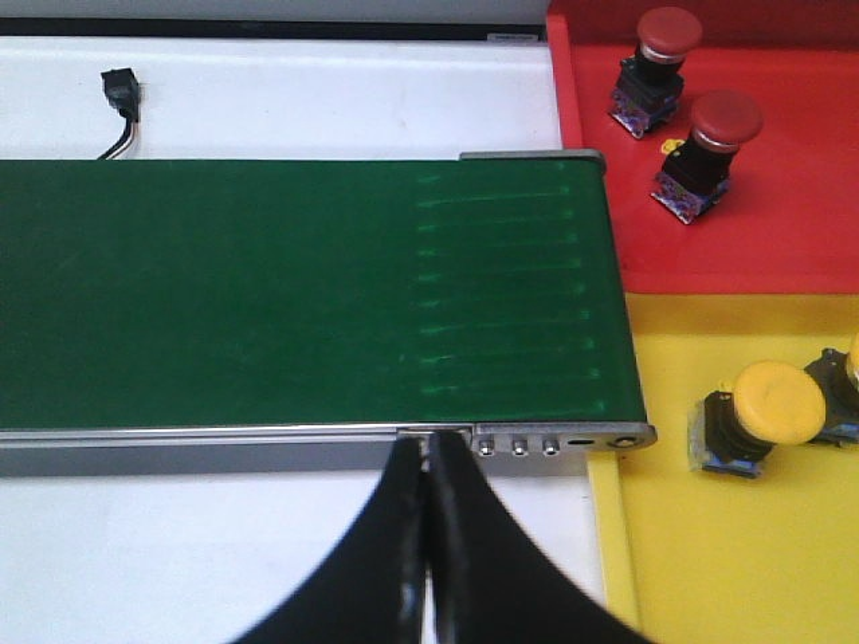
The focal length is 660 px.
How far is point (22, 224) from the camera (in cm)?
33.3
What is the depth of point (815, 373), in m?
0.338
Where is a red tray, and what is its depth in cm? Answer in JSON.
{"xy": [783, 234], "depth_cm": 41.9}
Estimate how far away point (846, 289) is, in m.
0.365
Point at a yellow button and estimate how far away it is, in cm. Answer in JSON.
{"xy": [780, 405], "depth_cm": 28.6}
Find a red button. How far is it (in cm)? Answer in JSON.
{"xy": [669, 30], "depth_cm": 40.1}
